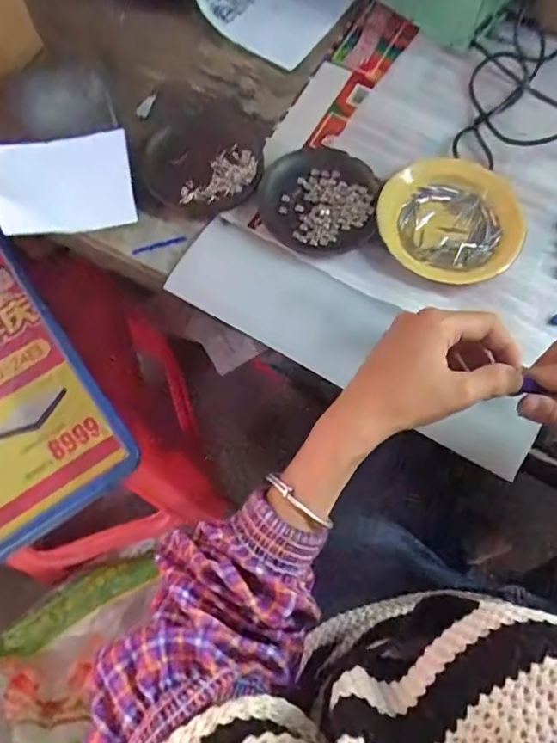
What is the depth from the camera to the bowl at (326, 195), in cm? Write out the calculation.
Opposite edges: (256, 198), (378, 198)
Physical size parallel to the image plane ~ 11.3 cm
Size in the image = 378 - 256 = 122 px
Focal length ~ 550 px
Depth = focal length * physical size / size in the image = 550 * 11.3 / 122 = 50.9 cm
